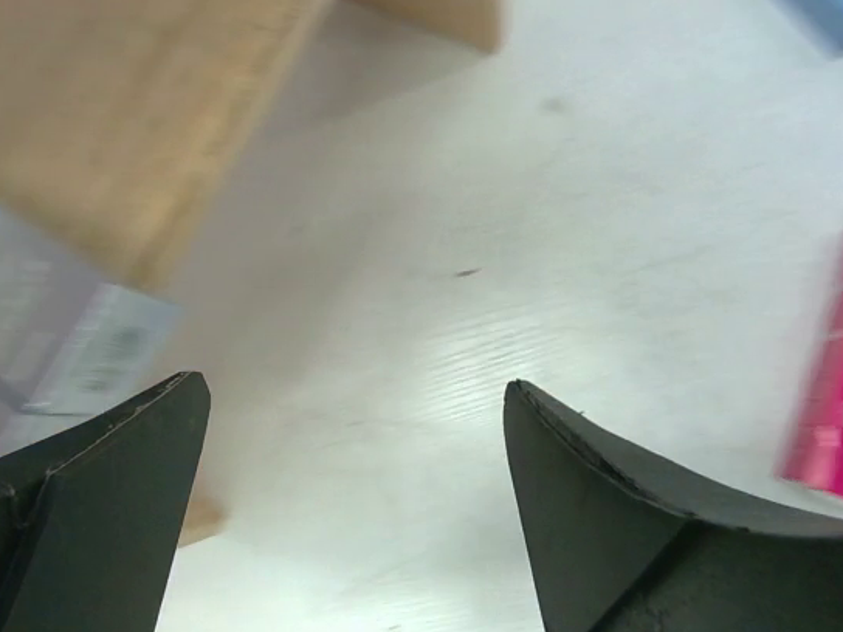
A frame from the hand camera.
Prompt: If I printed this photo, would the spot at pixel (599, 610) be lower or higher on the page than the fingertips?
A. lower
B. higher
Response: A

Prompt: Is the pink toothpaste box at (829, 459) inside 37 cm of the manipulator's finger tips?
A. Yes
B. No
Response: A

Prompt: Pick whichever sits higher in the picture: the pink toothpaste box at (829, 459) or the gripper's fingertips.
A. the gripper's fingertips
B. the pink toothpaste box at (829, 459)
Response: A

